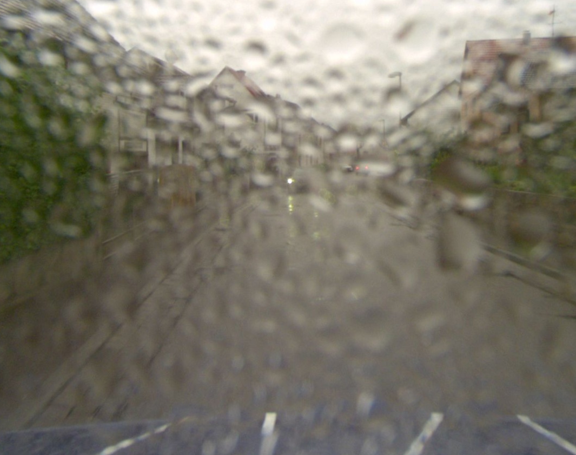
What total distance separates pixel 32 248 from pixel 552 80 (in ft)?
97.4

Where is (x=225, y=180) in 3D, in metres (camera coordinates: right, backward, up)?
(-3.06, -23.55, 2.30)

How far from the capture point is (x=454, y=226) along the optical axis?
43.6ft

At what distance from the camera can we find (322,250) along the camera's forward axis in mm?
9879

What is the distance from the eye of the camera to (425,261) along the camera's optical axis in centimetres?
906

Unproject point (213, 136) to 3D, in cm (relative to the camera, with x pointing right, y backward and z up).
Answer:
(-469, -3026, 578)

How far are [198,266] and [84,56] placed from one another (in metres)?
7.63

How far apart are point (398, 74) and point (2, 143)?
2345cm

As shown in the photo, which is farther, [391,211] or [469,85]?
[469,85]

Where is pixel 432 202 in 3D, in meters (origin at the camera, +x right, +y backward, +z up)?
(5.09, -17.57, 0.95)

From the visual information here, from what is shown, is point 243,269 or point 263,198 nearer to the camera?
point 243,269

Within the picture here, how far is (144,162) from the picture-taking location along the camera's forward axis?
749 inches

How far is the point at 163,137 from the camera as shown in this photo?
21244mm

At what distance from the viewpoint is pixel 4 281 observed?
17.1 ft

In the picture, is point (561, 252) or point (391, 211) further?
point (391, 211)

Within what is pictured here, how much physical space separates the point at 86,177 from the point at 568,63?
31.5 metres

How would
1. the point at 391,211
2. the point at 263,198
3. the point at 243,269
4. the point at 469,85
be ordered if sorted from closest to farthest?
the point at 243,269, the point at 391,211, the point at 263,198, the point at 469,85

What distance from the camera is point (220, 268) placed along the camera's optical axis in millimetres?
8305

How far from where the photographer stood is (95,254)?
24.6 ft

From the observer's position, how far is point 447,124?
59.6 metres

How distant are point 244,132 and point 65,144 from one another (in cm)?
3885

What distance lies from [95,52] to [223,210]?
7.03 meters

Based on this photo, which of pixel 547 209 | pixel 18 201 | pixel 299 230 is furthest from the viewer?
pixel 299 230
